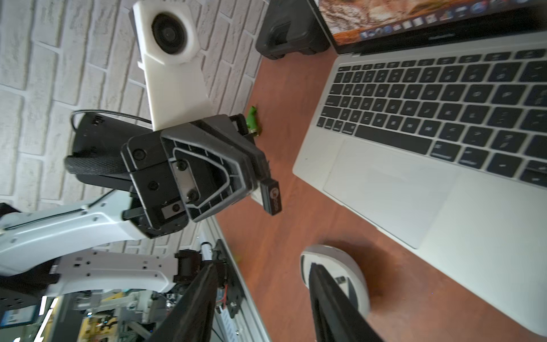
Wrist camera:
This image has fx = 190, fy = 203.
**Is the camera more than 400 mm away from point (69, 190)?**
yes

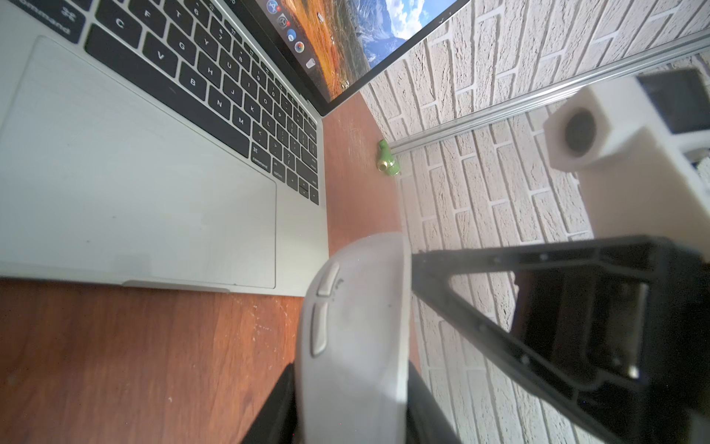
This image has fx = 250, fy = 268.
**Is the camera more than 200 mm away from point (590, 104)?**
no

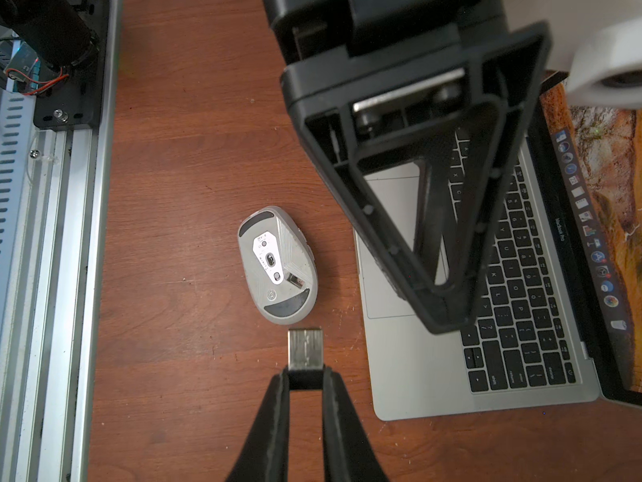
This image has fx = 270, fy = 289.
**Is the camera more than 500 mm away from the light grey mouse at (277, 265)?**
no

